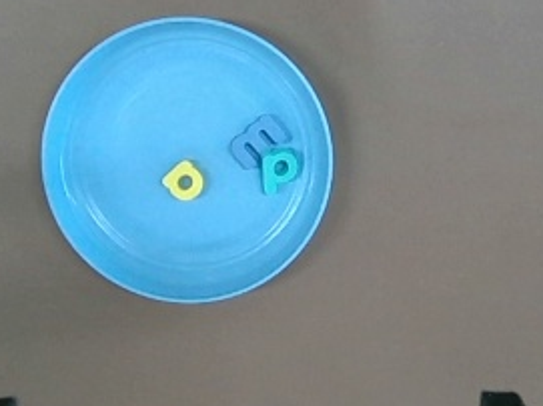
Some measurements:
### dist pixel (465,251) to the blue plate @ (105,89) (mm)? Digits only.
281

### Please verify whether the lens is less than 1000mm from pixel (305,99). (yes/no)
yes

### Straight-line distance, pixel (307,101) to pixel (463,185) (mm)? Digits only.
130

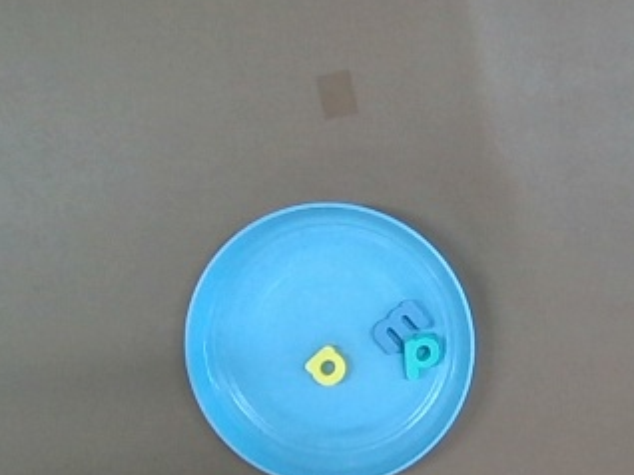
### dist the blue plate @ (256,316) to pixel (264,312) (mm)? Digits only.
6

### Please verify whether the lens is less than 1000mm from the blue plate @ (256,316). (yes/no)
yes

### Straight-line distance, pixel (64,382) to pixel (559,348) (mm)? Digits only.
357

